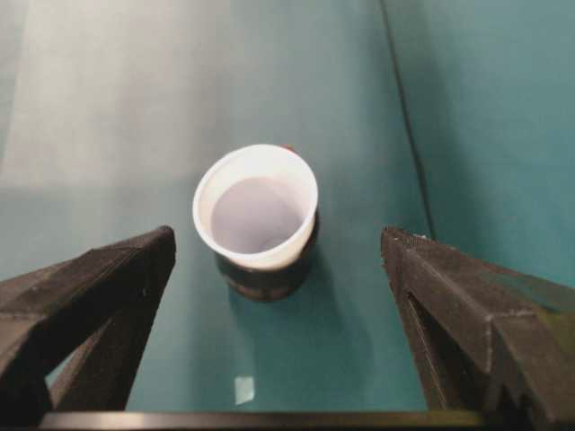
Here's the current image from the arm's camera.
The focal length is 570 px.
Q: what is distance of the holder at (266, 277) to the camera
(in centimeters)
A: That's 36.5 centimeters.
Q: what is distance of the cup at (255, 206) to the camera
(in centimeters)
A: That's 39.4 centimeters.
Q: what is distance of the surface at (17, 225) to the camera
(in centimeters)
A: That's 43.0 centimeters.
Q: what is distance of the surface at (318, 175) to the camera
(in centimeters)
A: That's 45.6 centimeters.
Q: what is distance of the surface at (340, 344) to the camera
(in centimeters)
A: That's 39.4 centimeters.
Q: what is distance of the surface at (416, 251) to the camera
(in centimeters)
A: That's 9.8 centimeters.
